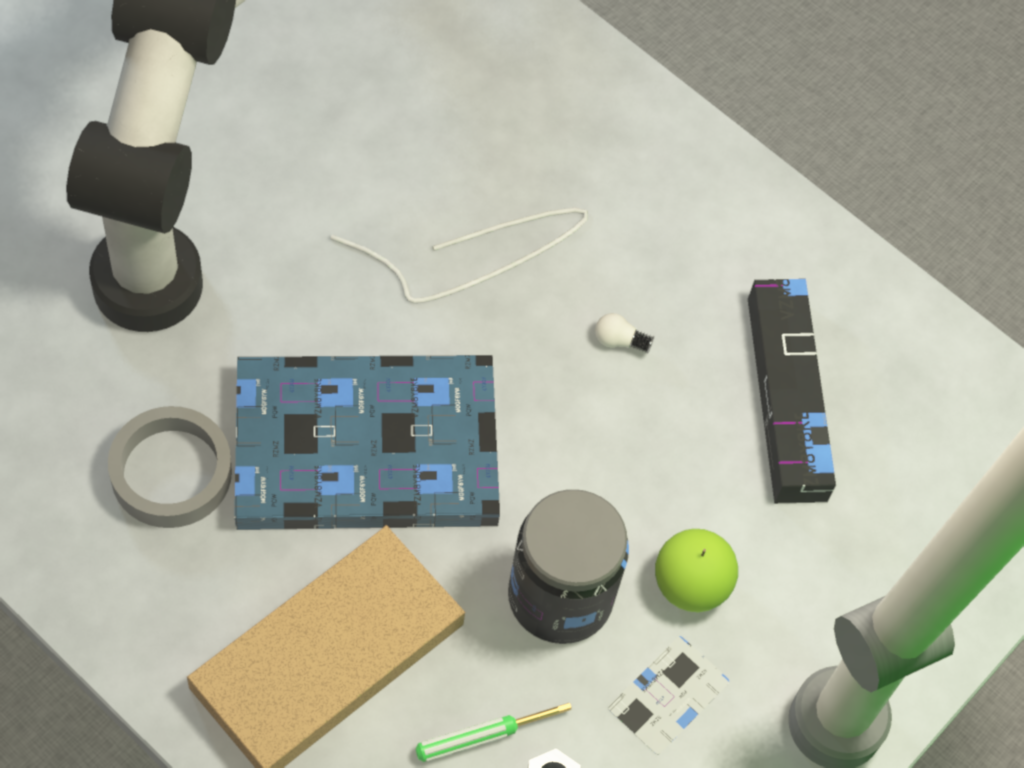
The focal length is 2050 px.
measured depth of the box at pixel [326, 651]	1.57 m
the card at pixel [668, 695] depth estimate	1.60 m
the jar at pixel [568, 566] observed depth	1.52 m
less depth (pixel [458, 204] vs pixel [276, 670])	pixel [276, 670]
